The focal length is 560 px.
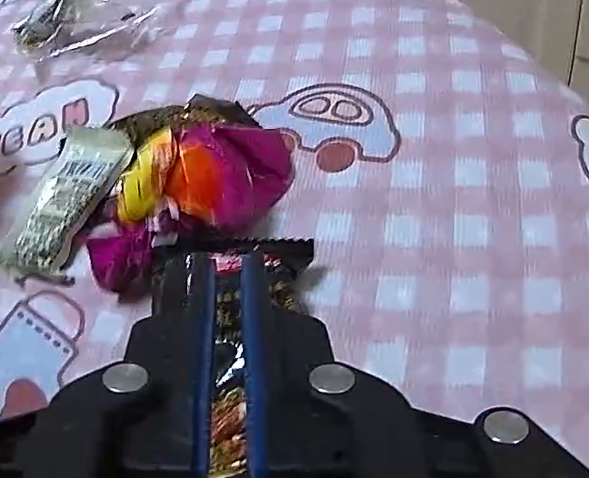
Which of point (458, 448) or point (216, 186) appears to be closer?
point (458, 448)

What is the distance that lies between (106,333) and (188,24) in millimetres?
178

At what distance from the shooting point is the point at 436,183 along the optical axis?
19.8cm

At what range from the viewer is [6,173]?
0.813 ft

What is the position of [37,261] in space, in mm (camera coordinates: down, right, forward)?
(11, -98, 201)

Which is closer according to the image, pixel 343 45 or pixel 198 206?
pixel 198 206

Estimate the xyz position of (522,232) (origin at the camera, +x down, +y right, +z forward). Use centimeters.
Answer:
(0.0, 7.7, 18.1)

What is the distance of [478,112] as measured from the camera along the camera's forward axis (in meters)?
0.21

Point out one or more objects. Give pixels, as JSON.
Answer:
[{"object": "dark wrapper", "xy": [229, 296]}]

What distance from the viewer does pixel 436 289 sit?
17.7 centimetres

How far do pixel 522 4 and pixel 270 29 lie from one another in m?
0.63

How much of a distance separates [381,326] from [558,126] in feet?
0.35

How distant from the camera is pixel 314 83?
240 mm

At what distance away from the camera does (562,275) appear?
0.17m

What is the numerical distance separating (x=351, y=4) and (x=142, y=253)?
167 millimetres

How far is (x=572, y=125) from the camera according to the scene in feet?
0.66

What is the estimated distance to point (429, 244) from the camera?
0.610 ft

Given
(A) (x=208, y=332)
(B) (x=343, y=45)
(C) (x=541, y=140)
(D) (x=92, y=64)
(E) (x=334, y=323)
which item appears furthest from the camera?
(D) (x=92, y=64)
